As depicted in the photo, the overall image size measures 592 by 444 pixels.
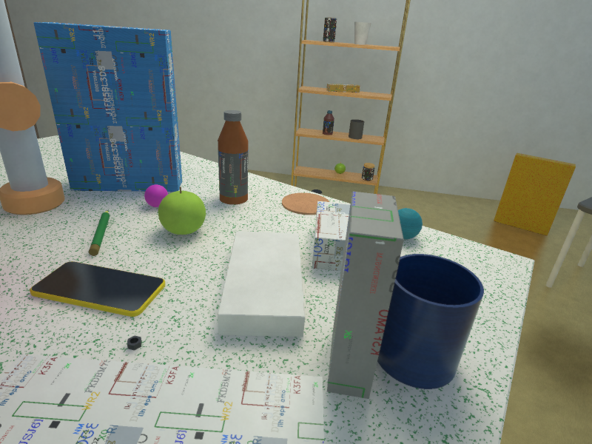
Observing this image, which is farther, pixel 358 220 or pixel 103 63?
pixel 103 63

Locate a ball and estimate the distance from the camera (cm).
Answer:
[155,194], 66.0 cm

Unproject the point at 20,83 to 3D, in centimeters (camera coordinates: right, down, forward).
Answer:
(-41.2, -20.8, 57.5)

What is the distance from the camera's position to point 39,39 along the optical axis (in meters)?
0.607

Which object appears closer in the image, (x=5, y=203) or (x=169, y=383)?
(x=169, y=383)

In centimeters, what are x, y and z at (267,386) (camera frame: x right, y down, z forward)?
(-2.7, 15.5, 36.2)

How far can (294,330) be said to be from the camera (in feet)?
1.367

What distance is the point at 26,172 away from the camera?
0.616 meters

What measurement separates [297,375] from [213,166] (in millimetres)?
616

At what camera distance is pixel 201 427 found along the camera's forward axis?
0.322 metres

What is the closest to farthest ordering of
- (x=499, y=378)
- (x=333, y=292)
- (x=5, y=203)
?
(x=499, y=378)
(x=333, y=292)
(x=5, y=203)

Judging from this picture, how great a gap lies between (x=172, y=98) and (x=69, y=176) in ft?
0.792

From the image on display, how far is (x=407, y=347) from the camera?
0.357 metres

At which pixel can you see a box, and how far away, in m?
[364,292], 0.304 m

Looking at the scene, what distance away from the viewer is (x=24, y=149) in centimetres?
60.3

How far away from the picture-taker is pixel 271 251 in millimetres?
520

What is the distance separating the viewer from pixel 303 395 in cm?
35.5

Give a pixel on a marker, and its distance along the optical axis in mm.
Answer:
[99, 234], 567 mm

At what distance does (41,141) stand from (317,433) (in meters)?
1.007

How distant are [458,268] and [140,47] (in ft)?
1.923
